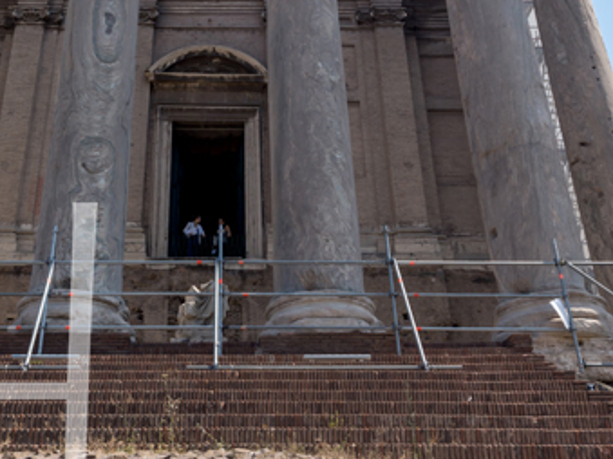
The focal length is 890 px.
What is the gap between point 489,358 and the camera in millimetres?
10183

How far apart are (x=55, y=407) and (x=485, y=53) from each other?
8.59m

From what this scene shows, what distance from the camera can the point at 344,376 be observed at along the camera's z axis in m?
8.87

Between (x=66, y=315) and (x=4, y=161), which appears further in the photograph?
(x=4, y=161)

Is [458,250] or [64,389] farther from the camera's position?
[458,250]

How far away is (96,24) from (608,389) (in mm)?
7852

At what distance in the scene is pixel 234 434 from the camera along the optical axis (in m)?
7.19

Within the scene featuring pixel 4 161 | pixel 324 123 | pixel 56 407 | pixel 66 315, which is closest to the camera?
pixel 56 407

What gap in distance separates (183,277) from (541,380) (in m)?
9.05

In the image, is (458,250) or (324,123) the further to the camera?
(458,250)

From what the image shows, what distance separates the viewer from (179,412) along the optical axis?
24.8ft

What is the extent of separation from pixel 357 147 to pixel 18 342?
439 inches

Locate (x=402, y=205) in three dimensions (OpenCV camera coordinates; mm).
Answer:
(1862, -528, 19209)

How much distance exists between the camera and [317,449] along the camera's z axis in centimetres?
672

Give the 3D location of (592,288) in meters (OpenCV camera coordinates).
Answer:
(3.50, 0.71, 12.49)

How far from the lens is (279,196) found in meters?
12.4

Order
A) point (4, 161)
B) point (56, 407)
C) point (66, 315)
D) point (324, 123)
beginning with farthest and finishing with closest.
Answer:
point (4, 161) → point (324, 123) → point (66, 315) → point (56, 407)

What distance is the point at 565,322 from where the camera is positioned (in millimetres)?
11090

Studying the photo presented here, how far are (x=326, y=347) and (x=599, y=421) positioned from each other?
3.07 metres

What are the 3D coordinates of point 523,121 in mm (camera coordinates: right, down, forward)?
(2812, -1474, 12861)

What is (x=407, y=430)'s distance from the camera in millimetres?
7486

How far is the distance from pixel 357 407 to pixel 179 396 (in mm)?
1518

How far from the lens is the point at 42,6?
1961 centimetres
